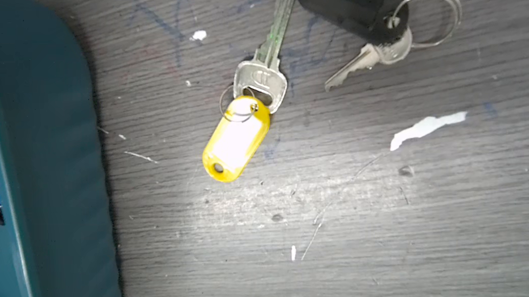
Quick check: the yellow tag near (x=243, y=126) wider than 10 mm? (yes/no)
Answer:
Yes.
What's the depth to the black-tagged key near (x=355, y=1)? [mm]
Answer:
140
Depth to the yellow tag near (x=243, y=126), please. [mm]
Answer:
167
What is the direct line distance between the black-tagged key near (x=355, y=1) and the yellow tag near (x=243, y=126)? [mm]
Answer:
74
